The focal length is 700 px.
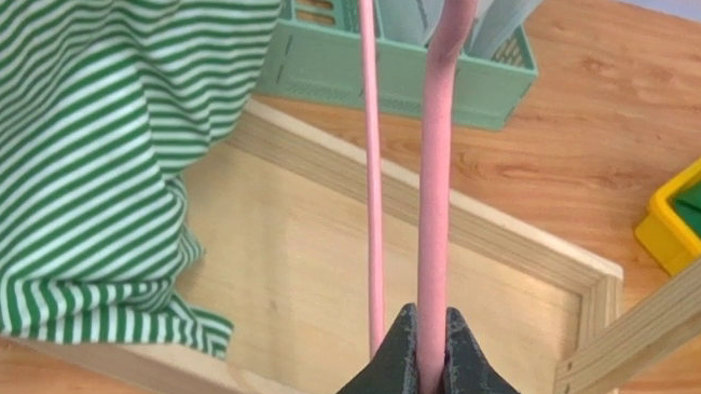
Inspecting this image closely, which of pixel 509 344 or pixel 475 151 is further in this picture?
pixel 475 151

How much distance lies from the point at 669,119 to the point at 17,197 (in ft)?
2.46

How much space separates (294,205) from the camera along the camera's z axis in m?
0.60

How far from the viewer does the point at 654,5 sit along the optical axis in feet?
3.34

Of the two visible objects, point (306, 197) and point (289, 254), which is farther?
point (306, 197)

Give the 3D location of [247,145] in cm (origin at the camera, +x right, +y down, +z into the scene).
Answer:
(-8.5, -4.3, 61.3)

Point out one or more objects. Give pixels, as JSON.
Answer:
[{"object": "pink hanger", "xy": [437, 192]}]

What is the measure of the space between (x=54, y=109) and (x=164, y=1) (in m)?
0.09

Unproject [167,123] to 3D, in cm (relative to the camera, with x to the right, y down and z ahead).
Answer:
(-11.9, -4.8, 48.4)

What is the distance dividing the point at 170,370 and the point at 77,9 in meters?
0.22

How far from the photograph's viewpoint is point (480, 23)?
705 mm

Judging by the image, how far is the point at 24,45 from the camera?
0.36m

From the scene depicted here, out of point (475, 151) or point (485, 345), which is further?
point (475, 151)

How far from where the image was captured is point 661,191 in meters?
0.68

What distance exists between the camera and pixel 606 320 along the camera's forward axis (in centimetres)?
57.6

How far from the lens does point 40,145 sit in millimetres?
419

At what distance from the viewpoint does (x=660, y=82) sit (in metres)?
0.91

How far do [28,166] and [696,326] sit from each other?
41.2 cm
